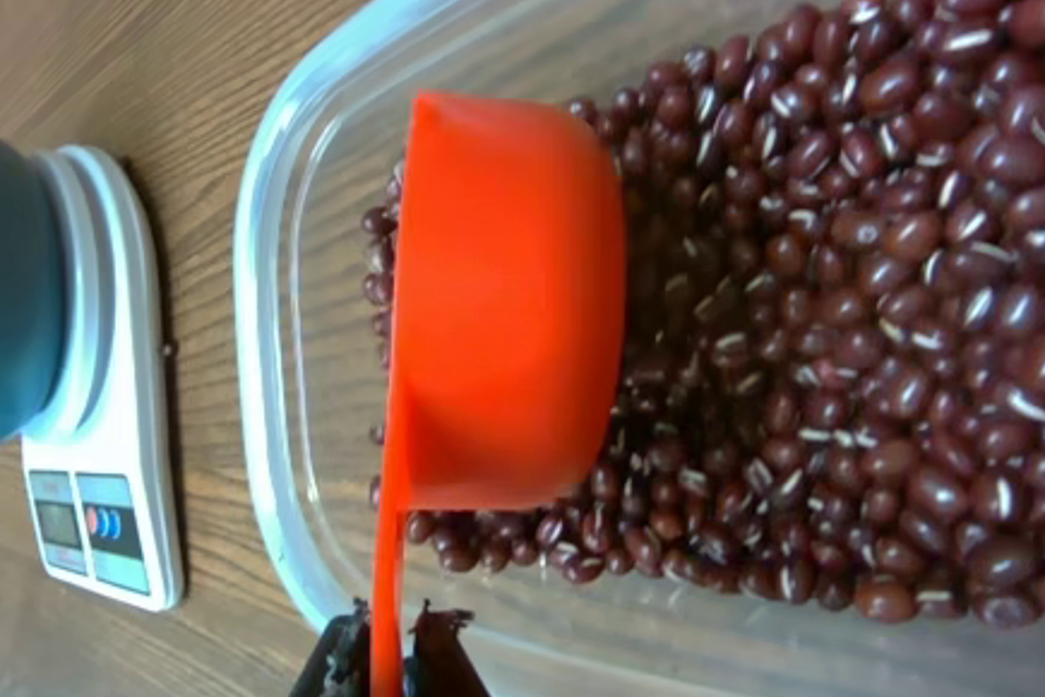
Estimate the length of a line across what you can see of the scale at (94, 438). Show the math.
Physical span ≈ 21.5 cm
Edges: (72, 147), (109, 597)
Span in pixels = √((109 - 72)² + (597 - 147)²) = 452 px
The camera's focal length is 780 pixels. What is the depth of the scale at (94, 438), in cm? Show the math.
Depth = focal length · physical span / span in pixels = 780 · 21.5 / 452 = 37.1 cm
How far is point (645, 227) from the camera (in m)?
0.143
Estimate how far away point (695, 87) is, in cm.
13.1
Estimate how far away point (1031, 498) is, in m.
0.101
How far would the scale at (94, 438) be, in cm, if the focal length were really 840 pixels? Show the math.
Depth = focal length · physical span / span in pixels = 840 · 21.5 / 452 = 40.0 cm
